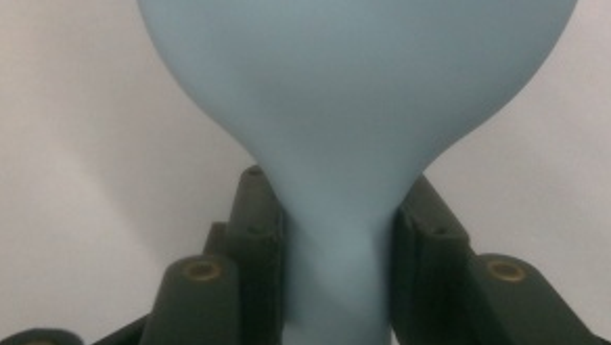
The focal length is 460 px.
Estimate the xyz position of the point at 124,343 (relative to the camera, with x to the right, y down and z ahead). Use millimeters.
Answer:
(-27, 25, 66)

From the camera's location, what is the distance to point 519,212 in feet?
0.609

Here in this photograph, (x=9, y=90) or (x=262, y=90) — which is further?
(x=9, y=90)

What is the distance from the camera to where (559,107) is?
0.201 m

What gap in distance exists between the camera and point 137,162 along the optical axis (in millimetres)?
172

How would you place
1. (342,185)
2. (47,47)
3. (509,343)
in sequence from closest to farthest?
(509,343)
(342,185)
(47,47)

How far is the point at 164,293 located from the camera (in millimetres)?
65

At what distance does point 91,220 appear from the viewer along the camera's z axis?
162 mm

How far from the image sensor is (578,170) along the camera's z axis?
19.4cm

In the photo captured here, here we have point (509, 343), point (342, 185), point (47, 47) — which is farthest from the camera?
point (47, 47)

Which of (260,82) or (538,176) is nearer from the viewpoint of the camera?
(260,82)

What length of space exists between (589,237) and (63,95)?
21.6 cm

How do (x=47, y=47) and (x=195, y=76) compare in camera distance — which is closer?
(x=195, y=76)

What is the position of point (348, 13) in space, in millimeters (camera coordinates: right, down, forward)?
(6, -24, 68)

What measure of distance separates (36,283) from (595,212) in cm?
21.5

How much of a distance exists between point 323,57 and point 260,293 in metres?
0.040

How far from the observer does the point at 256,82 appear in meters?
0.074

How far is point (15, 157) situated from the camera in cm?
16.5

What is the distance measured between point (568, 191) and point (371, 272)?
0.142m

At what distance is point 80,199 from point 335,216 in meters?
0.120

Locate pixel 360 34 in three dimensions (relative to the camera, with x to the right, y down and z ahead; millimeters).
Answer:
(8, -21, 70)

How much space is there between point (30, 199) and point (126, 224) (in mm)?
36

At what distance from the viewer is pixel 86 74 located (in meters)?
0.178
